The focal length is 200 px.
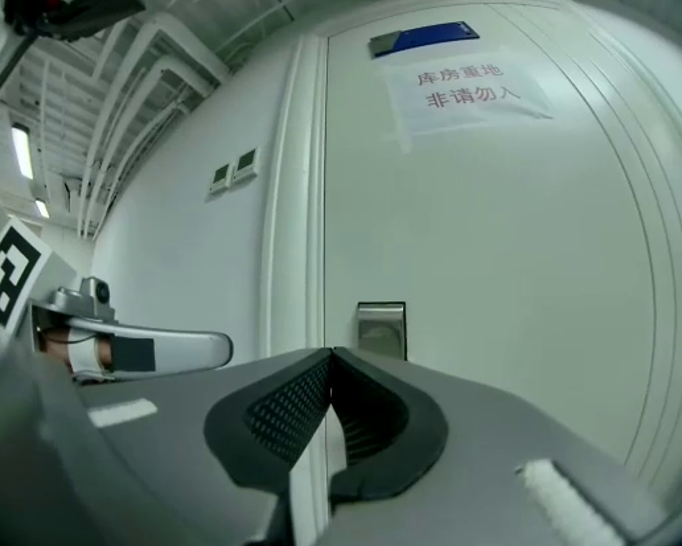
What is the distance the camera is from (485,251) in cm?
23.6

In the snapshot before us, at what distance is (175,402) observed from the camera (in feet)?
0.154

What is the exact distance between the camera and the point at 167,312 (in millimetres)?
553

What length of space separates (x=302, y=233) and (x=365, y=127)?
0.241m

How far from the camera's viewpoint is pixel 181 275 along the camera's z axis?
0.526 m

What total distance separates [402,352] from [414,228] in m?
0.176

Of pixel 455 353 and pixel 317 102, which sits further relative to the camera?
pixel 317 102

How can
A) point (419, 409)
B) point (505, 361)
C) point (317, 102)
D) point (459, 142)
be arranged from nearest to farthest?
point (419, 409), point (505, 361), point (459, 142), point (317, 102)

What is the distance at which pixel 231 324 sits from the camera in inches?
15.82

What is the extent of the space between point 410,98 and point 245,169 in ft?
1.381

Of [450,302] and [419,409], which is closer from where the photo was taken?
[419,409]

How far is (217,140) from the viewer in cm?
55.2

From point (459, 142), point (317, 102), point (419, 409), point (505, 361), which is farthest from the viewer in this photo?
point (317, 102)

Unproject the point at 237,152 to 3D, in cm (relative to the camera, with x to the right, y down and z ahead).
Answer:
(-30.4, -34.8, 47.8)

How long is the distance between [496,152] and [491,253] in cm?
16.1

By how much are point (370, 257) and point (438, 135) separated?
236 mm

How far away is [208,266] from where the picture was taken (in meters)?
0.464

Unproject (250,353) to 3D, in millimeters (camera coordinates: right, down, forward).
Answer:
(-179, 165, 369)

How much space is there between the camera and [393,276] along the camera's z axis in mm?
285

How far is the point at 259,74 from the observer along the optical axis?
20.81 inches

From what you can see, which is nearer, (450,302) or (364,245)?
(450,302)

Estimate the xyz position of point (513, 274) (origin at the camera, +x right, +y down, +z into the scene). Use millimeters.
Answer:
(227, 7, 219)

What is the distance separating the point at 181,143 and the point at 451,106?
120.4 centimetres
